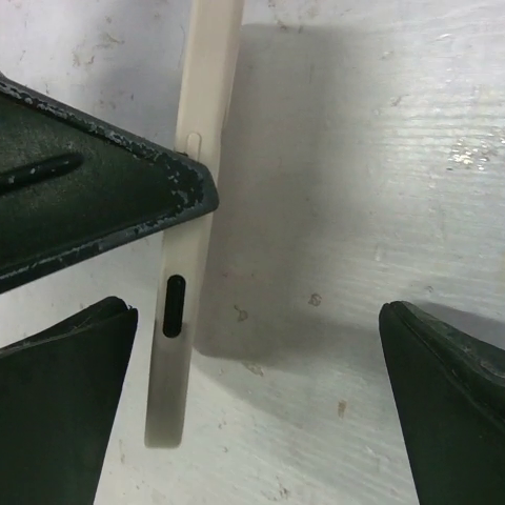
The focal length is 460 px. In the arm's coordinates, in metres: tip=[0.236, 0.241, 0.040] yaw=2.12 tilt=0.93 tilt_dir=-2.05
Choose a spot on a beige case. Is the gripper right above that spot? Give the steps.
Beige case: at (214, 32)
Where the gripper would land: (255, 307)
Gap right in the image ≈ 0.004 m
Gap up in the image ≈ 0.079 m
Image right, in the arm's axes = (cos(yaw), sin(yaw)) = (cos(2.12), sin(2.12)) = (-0.522, 0.853)
Image up, in the arm's axes = (-sin(yaw), cos(yaw)) = (-0.853, -0.522)
Move = gap right × image right + gap up × image up = 0.004 × (-0.522, 0.853) + 0.079 × (-0.853, -0.522) = (-0.069, -0.038) m
Goal = tip + move = (0.236, 0.241) + (-0.069, -0.038) = (0.167, 0.203) m
Distance to move = √((-0.069)² + (-0.038)²) = 0.079 m
Lined up (within 0.02 m)? 0.079 ≥ 0.02, so no
